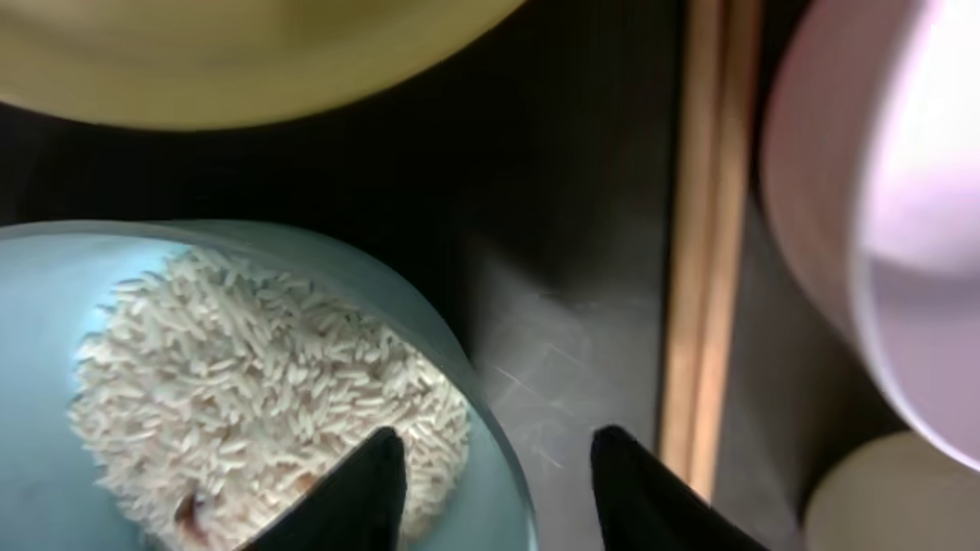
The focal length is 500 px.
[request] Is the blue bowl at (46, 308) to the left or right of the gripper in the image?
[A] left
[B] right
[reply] [A] left
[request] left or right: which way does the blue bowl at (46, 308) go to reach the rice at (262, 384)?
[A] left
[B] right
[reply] [B] right
